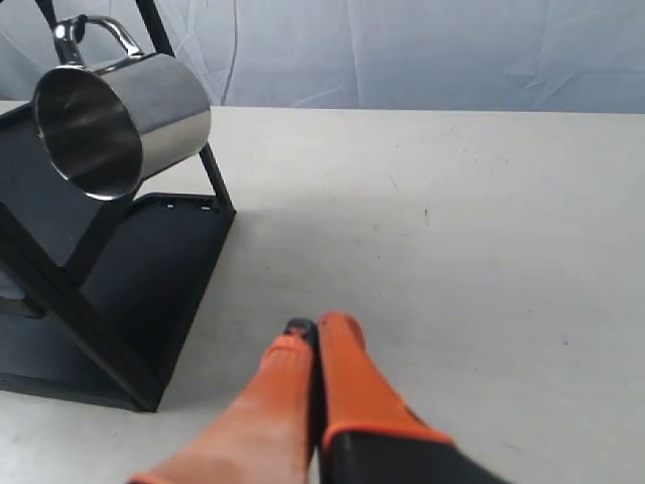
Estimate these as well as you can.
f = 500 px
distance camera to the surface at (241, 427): 0.071 meters
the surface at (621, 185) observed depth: 0.525 meters
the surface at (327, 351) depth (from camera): 0.096 meters
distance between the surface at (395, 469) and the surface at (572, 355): 0.413 meters
